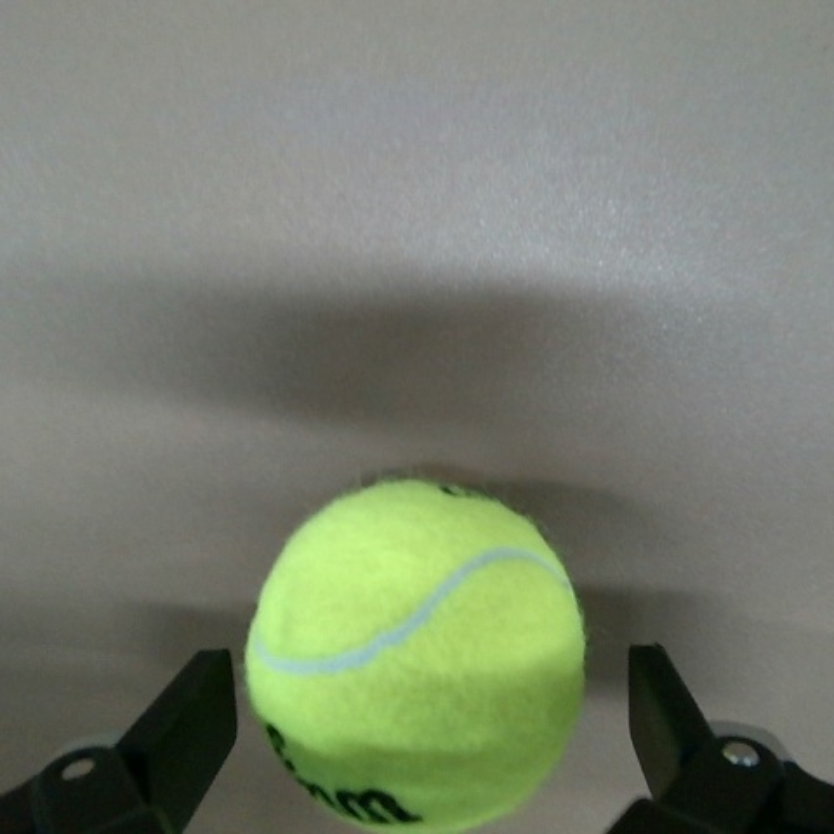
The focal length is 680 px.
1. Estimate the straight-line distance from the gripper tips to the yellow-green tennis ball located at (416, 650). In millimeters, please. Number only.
54
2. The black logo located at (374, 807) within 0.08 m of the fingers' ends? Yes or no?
yes
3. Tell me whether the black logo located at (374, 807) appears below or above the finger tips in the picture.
below
